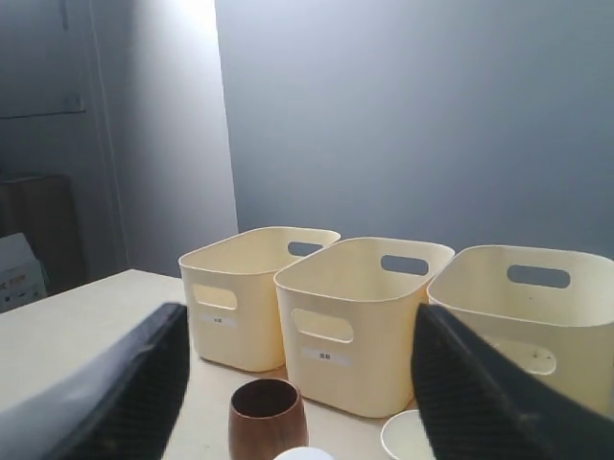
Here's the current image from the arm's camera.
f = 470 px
Query: how much further back is point (x=272, y=215) compared to point (x=575, y=239)
Give it in inches. A rough figure will do. Tell me briefly.
Result: That's about 19 in.
Query: the camera and point (x=371, y=413) more than 9 in apart? (yes/no)
Result: yes
Query: distance camera point (x=313, y=403)
Give it in inches. A rough figure will do. Tell me briefly.
Result: Roughly 22 in.
